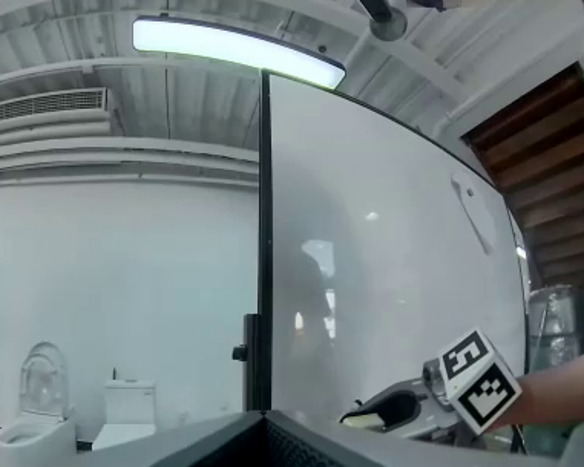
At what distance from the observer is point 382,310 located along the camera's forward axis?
0.421 meters

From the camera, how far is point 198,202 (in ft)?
7.175

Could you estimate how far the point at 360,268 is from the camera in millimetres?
430

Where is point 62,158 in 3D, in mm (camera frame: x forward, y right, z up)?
(1466, -1925, 797)

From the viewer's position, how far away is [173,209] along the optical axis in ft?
6.770

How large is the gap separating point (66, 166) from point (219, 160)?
1.593m

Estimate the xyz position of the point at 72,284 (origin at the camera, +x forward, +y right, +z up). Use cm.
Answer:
(143.6, -187.6, -33.4)

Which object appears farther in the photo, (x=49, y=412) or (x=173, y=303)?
(x=173, y=303)

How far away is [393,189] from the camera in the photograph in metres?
0.556

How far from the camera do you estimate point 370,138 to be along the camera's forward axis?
591 mm

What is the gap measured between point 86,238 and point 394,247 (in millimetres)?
2342

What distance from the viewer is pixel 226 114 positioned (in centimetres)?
195.6

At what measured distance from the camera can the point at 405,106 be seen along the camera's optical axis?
6.250 feet

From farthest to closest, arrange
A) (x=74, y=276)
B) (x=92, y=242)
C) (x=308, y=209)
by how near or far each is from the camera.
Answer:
(x=92, y=242) → (x=74, y=276) → (x=308, y=209)

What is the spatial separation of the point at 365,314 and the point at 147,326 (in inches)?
74.07

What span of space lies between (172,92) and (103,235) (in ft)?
4.462

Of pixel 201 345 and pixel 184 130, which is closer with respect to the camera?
pixel 201 345

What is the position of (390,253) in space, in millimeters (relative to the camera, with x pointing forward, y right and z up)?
(478, 205, -36)

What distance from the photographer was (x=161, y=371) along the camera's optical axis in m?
1.481

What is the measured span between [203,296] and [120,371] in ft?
3.224

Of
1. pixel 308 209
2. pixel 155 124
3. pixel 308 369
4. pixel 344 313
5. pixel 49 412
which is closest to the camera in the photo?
pixel 308 369

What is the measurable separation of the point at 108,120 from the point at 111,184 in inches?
26.64
